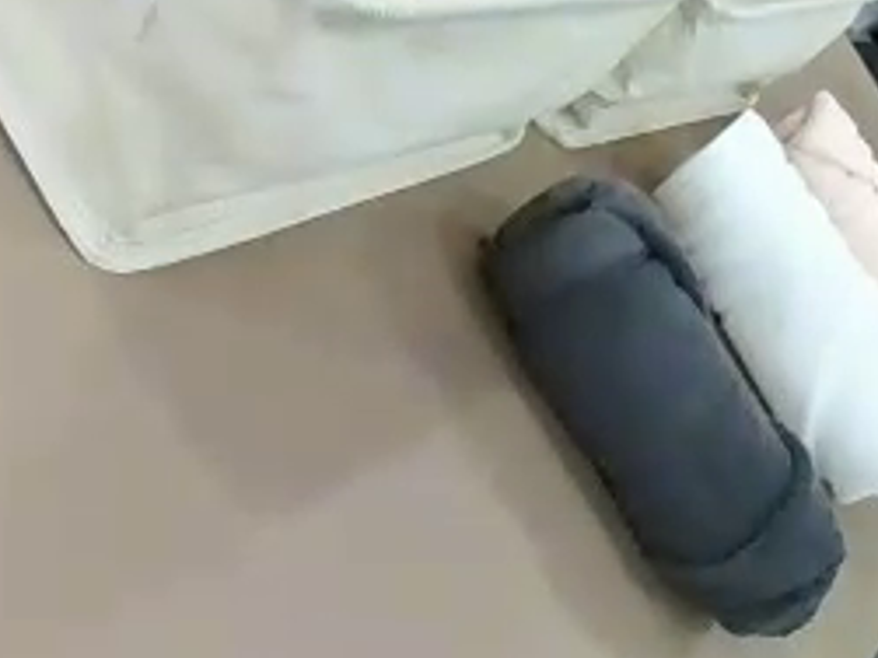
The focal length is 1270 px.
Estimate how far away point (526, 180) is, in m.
0.614
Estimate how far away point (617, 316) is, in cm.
50.8
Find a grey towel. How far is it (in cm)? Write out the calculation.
Location: (666, 400)
Endpoints: (532, 202), (796, 623)
Span in pixels = √((796 − 532)² + (623 − 202)²) = 497 px
Real span ≈ 20.7 cm
Depth = focal length × real span / span in pixels = 1270 × 20.7 / 497 = 52.9 cm
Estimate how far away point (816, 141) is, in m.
0.781
